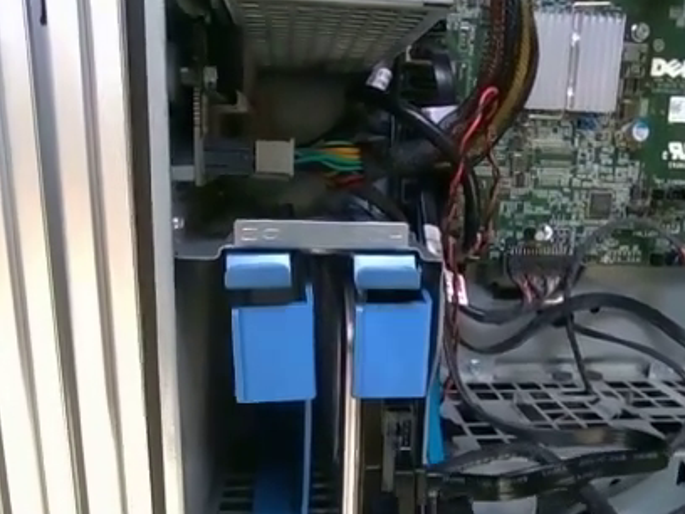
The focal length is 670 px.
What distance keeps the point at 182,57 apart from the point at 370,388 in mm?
96

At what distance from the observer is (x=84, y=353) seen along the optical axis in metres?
0.322

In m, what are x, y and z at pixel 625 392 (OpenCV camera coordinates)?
(0.138, 0.066, 0.315)

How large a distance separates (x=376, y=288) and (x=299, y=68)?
13.4 cm

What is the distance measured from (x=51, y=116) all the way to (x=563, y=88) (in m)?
0.229

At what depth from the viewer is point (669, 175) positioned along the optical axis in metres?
0.316

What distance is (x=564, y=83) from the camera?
0.298 meters

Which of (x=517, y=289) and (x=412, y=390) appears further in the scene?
(x=517, y=289)

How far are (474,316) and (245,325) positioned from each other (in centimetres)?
17.0

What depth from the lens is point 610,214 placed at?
1.035 feet

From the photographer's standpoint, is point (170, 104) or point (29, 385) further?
point (29, 385)

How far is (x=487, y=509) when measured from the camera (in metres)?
0.247

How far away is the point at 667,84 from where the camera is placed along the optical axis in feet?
1.012

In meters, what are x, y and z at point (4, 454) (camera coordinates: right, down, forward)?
(-0.167, 0.097, 0.324)

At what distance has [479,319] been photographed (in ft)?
1.034

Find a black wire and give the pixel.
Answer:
[549, 467]

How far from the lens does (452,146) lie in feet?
0.769

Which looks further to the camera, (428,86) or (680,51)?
(680,51)
